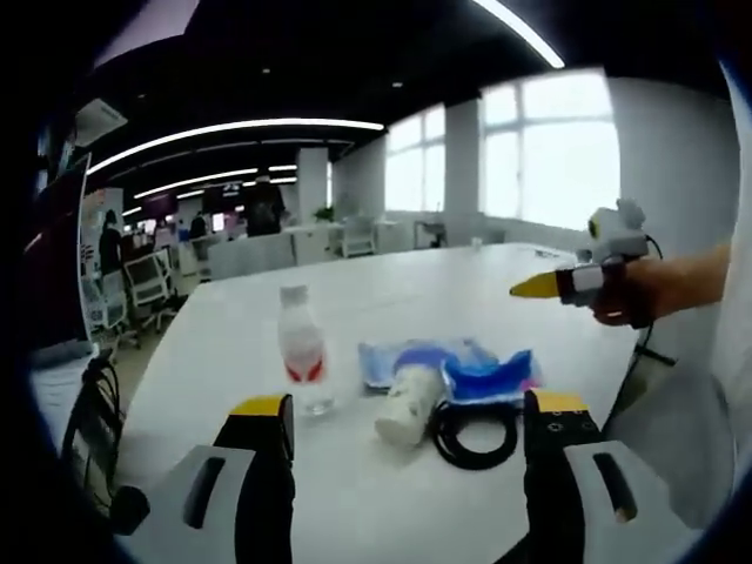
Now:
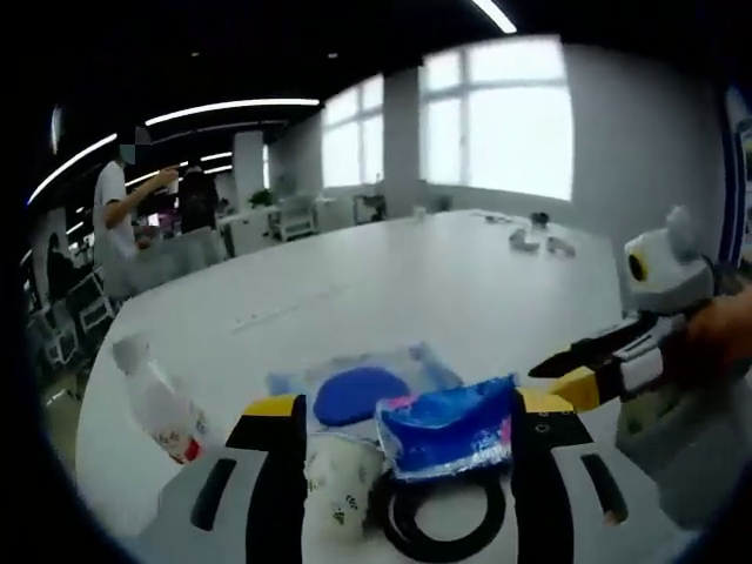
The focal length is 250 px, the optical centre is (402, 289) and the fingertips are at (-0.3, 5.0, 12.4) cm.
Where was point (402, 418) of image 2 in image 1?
[457, 368]
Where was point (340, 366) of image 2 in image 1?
[413, 344]
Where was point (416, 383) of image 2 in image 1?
[465, 358]
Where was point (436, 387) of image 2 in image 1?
[478, 361]
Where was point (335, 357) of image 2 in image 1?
[409, 339]
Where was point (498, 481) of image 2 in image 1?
[514, 421]
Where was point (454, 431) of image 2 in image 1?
[488, 381]
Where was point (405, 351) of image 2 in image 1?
[460, 340]
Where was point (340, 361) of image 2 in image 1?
[413, 341]
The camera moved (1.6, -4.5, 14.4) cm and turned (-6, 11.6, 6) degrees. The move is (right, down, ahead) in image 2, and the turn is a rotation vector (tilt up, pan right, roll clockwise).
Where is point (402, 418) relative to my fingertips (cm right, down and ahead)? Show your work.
Match in image 1: (457, 368)
Lens distortion: too large to triangulate
Estimated depth ≈ 19.4 cm
Right of the camera ≈ 0.0 cm
Down from the camera ≈ 11.0 cm
Offset = (right, down, depth) − fingertips = (0.0, 11.0, 19.4) − (-0.3, 5.0, 12.4) = (0.3, 6.0, 7.0) cm
Between the fingers? no
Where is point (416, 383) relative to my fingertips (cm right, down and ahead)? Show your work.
Match in image 1: (465, 358)
Lens distortion: small
With the camera's turn undone = (465, 358) rotated by (6, -11.6, -6) degrees = (417, 325)
Shift in y = 325 − 383 = -58 px
Pixels from centre = 325 − 289 = 36 px
Depth = (focal length × move down − pixels from centre × move ahead) / shift = (250 × (-4.5) − 36 × 14.4) / (-58) = (-1125 − 518.4) / (-58) = -1643.4 / (-58) = 28.3 cm
Right of the camera ≈ 1.7 cm
Down from the camera ≈ 11.1 cm
Offset = (right, down, depth) − fingertips = (1.7, 11.1, 28.3) − (-0.3, 5.0, 12.4) = (2.0, 6.1, 15.9) cm
Between the fingers? no
